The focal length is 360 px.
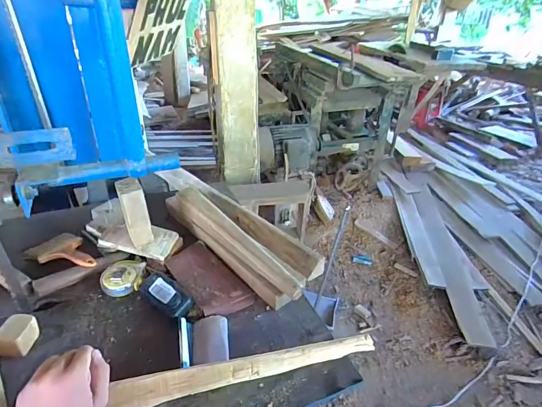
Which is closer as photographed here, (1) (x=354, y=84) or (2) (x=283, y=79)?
(1) (x=354, y=84)

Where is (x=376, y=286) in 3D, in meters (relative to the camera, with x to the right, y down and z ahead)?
(0.533, 0.415, 1.820)

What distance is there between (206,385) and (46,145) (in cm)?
40.8

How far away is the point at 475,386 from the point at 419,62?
1.752m

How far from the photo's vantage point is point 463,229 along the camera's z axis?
2198 millimetres

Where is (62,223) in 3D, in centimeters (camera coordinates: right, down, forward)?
(-49.9, 4.7, 86.7)

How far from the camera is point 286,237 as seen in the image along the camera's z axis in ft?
2.418

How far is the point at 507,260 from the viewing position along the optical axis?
1950 millimetres

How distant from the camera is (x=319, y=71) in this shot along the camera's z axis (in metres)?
2.030

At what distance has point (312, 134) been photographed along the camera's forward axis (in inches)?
71.96

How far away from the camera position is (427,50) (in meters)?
2.245

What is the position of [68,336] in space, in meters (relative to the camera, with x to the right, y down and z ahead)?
(-0.315, 0.206, 0.563)

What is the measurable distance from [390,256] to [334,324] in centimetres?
65.0

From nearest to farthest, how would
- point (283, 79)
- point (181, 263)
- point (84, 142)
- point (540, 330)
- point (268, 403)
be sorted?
point (268, 403) → point (181, 263) → point (84, 142) → point (540, 330) → point (283, 79)

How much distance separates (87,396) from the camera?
0.428m

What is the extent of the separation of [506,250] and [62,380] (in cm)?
223.2

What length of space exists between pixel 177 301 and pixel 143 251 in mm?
148

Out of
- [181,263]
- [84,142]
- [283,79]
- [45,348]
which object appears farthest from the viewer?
[283,79]

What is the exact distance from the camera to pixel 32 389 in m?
0.416

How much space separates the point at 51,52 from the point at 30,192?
21.05 inches

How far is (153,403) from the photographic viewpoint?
473 millimetres

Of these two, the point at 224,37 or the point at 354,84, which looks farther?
the point at 354,84

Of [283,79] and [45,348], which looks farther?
[283,79]
